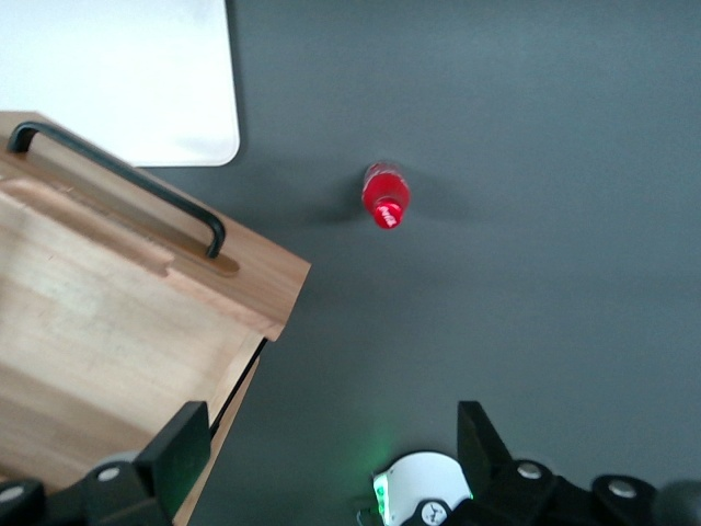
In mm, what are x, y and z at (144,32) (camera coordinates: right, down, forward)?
(-263, -288, 520)

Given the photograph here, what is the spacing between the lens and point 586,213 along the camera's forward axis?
0.589 m

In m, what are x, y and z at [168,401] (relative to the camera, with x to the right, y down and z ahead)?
(-0.172, 0.126, 0.384)

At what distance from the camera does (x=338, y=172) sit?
57.8 centimetres

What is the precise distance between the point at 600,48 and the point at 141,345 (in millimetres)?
612

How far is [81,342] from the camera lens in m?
0.371

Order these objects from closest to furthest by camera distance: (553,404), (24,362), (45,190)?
(45,190) → (24,362) → (553,404)

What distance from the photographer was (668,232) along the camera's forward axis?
23.45 inches

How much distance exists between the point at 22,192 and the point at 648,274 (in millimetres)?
736

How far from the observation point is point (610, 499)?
0.086 metres

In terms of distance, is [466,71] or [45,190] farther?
[466,71]

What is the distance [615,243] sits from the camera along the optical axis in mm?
604

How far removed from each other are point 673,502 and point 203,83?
0.593 meters

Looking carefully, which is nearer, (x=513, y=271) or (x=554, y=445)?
(x=513, y=271)

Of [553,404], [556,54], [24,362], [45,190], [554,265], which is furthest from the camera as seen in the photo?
[553,404]

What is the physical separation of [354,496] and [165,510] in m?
0.790

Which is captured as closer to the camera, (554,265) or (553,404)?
(554,265)

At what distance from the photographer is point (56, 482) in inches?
16.26

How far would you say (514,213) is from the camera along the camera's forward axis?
59.2 centimetres

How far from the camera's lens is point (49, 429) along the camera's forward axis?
0.396 meters

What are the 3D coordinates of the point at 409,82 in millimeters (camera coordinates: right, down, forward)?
(68, -230, 534)

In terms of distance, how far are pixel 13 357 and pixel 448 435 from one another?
2.080 ft

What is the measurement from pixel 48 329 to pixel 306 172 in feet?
1.131
